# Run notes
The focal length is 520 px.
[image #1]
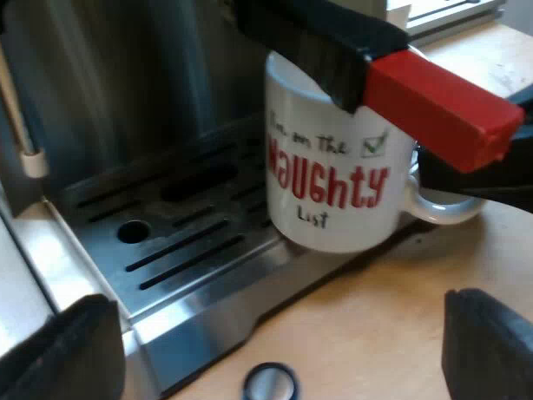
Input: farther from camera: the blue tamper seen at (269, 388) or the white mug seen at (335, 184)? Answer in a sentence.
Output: I think the white mug.
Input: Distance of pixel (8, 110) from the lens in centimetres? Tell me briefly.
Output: Somewhere near 27.5 centimetres.
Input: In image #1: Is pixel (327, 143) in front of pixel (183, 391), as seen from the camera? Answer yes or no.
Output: Yes.
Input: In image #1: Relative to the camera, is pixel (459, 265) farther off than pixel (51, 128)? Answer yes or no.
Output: Yes.
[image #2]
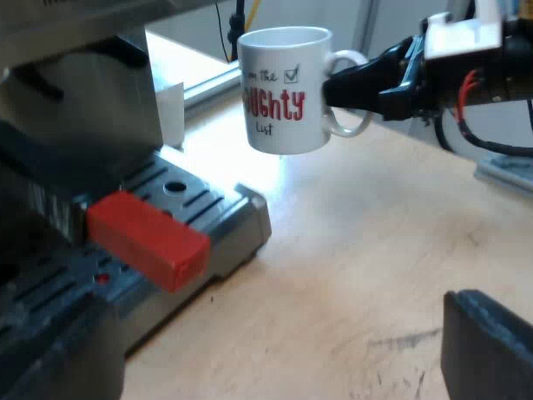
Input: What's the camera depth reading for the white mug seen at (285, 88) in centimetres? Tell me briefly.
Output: 43.5 centimetres, roughly.
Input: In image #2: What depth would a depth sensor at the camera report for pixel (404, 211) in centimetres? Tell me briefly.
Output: About 54.5 centimetres from the camera.
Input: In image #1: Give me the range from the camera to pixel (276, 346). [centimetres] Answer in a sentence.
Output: I'd estimate 31.0 centimetres.
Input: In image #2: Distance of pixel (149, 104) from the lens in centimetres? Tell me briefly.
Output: Close to 47.2 centimetres.
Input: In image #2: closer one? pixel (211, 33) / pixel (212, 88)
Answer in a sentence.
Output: It's pixel (212, 88).
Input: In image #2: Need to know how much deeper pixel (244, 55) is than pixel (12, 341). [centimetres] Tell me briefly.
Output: 13.4 centimetres.
